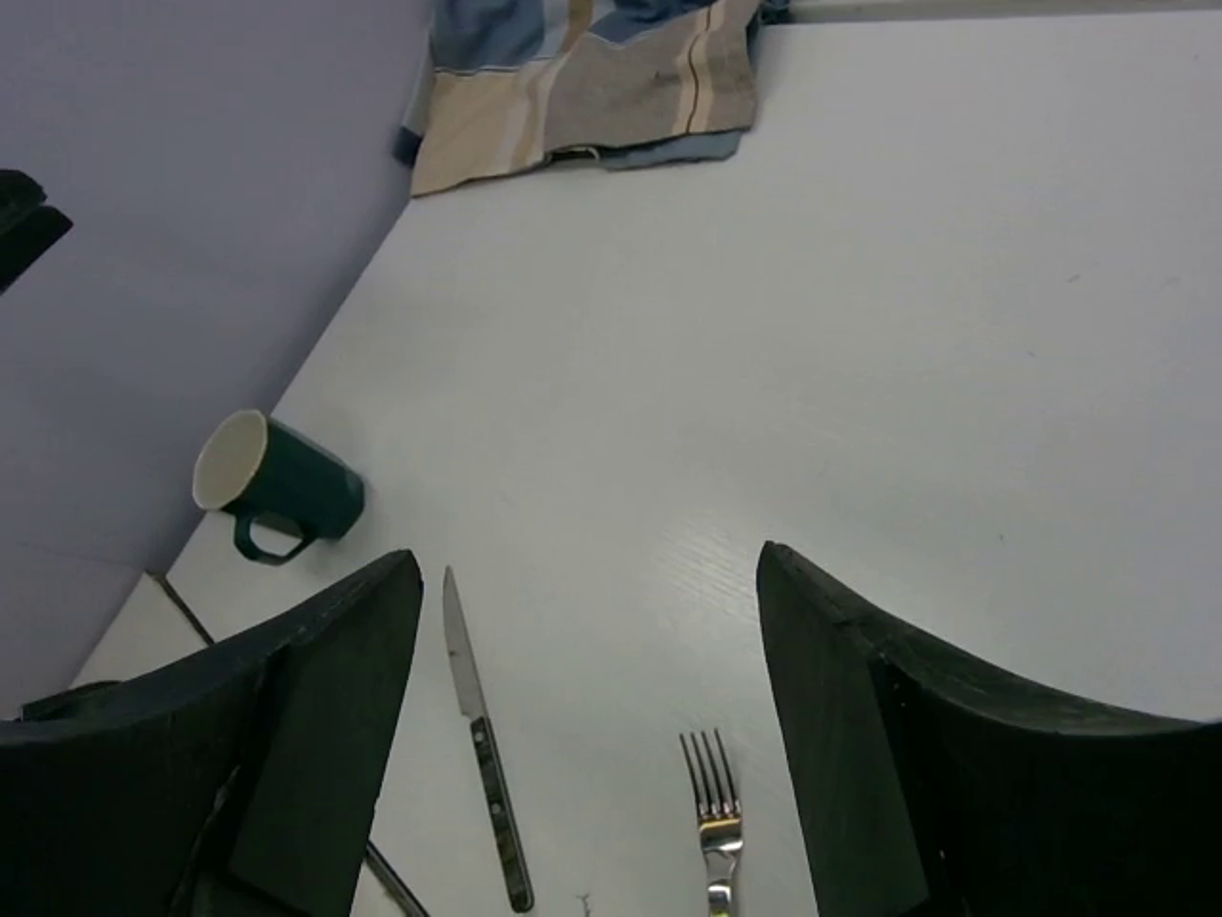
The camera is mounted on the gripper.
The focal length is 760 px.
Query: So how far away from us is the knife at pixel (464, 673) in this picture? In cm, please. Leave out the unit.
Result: 50.8
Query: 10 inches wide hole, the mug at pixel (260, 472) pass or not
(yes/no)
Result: Yes
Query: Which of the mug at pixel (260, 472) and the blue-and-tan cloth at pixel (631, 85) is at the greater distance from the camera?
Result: blue-and-tan cloth
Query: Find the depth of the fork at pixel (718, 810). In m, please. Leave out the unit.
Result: 0.387
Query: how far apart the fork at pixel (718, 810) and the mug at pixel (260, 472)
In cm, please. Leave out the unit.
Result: 38.8
